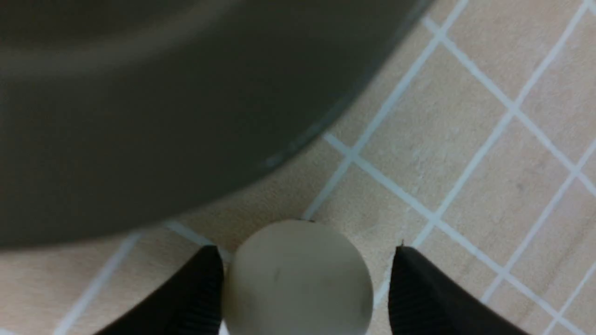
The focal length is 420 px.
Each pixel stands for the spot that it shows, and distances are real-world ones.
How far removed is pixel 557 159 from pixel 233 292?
124 millimetres

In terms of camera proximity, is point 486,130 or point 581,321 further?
point 581,321

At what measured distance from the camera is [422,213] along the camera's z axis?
0.139 metres

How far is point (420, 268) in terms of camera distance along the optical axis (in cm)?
10.1

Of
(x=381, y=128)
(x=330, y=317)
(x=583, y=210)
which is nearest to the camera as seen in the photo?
(x=330, y=317)

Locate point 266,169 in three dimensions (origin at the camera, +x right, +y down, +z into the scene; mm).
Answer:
(-10, -1, 118)

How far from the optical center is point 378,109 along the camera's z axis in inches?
5.04

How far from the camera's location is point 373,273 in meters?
0.138

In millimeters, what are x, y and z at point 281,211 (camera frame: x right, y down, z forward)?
(-6, 11, 125)

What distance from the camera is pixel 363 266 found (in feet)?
0.353

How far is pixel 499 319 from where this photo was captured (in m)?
0.081

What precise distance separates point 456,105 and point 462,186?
2.7 centimetres

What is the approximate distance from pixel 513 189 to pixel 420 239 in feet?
0.128

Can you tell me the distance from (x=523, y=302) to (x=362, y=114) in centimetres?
9.9

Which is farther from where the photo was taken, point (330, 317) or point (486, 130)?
point (486, 130)

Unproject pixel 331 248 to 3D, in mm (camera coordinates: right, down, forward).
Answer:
(8, 19, 105)

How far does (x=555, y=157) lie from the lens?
0.151 m

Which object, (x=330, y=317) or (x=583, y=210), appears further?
(x=583, y=210)

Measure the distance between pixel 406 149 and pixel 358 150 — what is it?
0.054 feet

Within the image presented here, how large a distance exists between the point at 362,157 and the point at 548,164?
73mm

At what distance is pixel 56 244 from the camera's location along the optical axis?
0.107m

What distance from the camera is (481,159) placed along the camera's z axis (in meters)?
0.142

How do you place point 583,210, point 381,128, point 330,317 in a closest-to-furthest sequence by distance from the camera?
point 330,317 < point 381,128 < point 583,210
